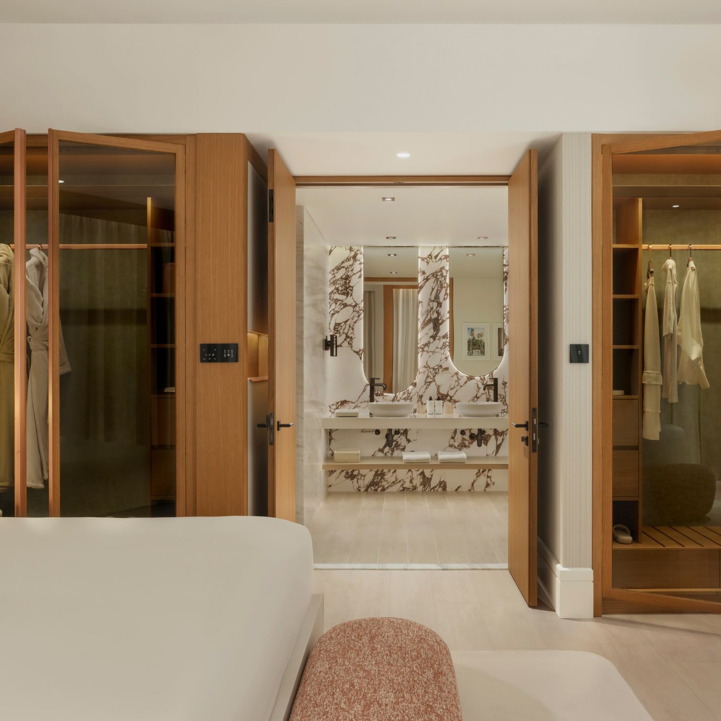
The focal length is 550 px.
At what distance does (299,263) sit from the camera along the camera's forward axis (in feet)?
13.7

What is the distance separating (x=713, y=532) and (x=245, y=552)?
238 cm

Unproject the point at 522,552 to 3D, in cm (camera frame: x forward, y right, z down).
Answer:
(296, 87, 104)

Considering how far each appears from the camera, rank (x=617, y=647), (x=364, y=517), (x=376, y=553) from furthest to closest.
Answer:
(x=364, y=517) → (x=376, y=553) → (x=617, y=647)

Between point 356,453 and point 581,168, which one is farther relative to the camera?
point 356,453

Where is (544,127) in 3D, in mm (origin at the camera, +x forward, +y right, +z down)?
(2674, 898, -1137)

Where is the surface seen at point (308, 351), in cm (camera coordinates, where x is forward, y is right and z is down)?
(445, -42, -7)

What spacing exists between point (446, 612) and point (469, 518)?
1784 millimetres

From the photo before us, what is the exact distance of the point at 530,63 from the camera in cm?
266

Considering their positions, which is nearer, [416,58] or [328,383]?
[416,58]

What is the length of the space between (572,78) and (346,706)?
9.14 ft

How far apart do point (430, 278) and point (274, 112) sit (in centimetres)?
313

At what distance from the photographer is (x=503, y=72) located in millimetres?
2664

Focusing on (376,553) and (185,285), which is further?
(376,553)

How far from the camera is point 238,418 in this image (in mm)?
2664

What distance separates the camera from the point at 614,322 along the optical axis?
8.99 feet

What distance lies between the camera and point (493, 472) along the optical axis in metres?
5.47

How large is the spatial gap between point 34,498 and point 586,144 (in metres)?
3.08

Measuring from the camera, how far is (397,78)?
8.74 feet

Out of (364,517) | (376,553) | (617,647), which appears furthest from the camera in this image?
(364,517)

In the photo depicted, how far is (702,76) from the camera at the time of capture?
265 cm

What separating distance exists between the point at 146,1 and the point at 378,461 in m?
4.00

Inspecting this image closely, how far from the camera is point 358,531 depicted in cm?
413
